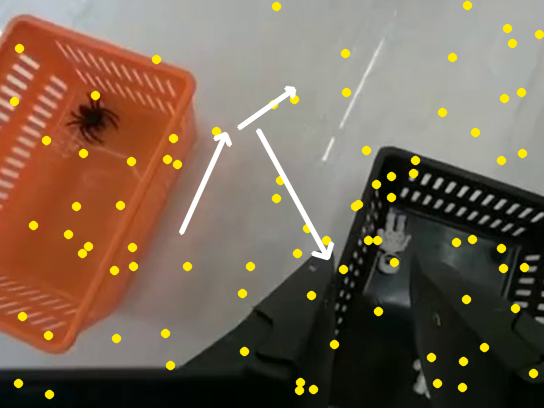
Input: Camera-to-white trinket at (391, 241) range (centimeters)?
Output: 26.1 cm
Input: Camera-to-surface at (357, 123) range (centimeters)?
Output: 29.3 cm
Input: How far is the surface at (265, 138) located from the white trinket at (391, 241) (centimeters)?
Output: 10.4 cm
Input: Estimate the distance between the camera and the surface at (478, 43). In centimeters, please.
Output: 29.1 cm
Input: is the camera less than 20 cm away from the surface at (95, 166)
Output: no
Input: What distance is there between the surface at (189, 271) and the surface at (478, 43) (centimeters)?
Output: 23.8 cm
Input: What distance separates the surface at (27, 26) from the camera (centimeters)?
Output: 27.1 cm
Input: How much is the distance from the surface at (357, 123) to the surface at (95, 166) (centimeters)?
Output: 16.8 cm
